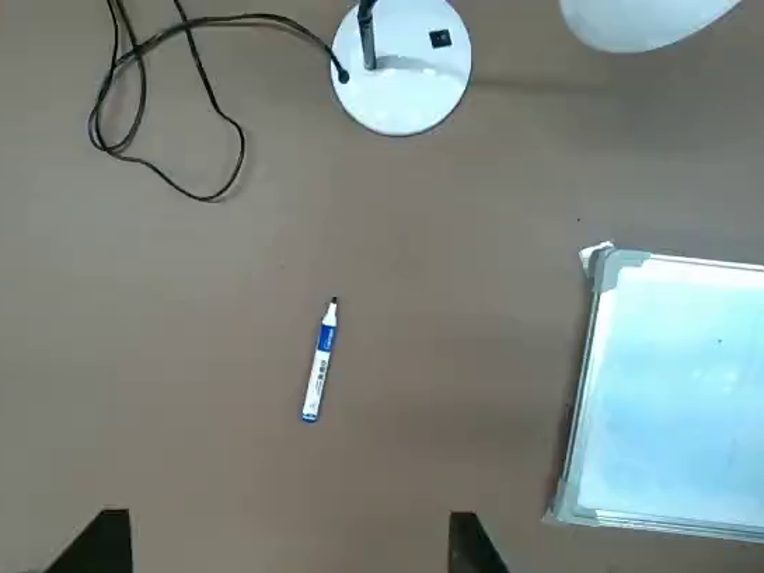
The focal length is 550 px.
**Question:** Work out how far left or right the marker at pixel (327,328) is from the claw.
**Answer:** 0.007 metres to the right

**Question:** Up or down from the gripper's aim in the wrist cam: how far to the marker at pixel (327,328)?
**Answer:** 0.014 metres up

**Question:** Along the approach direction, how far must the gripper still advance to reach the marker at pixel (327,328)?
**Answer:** approximately 0.422 metres

